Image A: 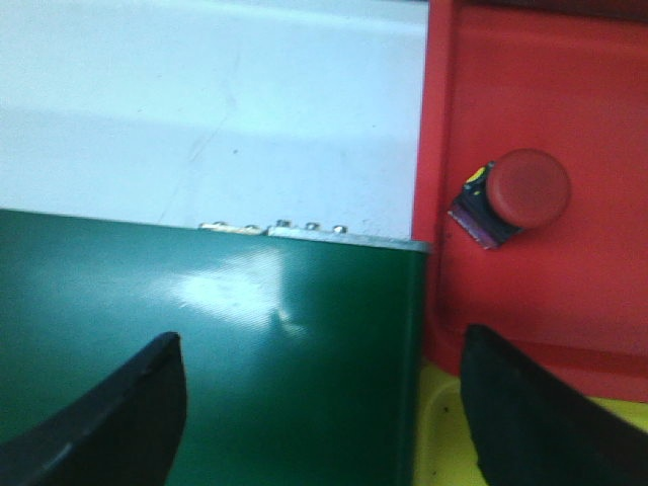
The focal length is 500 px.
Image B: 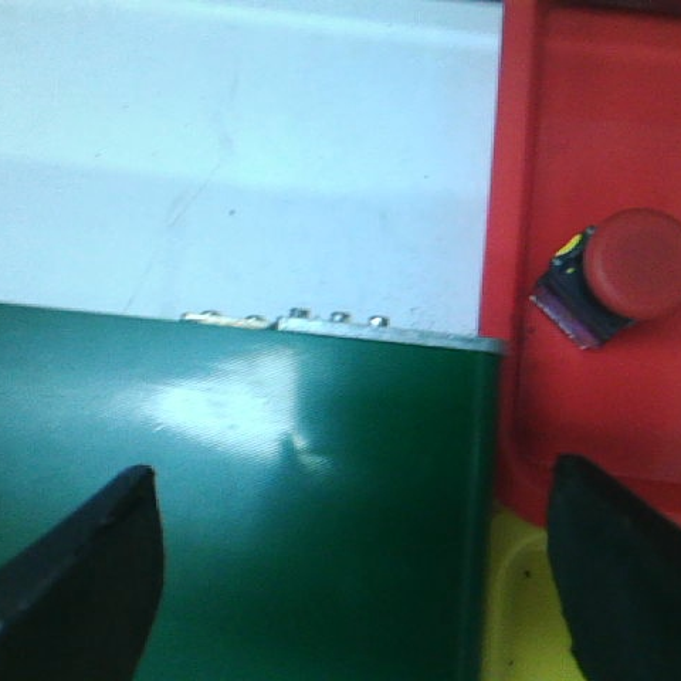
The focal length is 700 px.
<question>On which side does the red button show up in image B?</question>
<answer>Right</answer>
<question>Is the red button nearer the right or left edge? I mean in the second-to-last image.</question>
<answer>Right</answer>
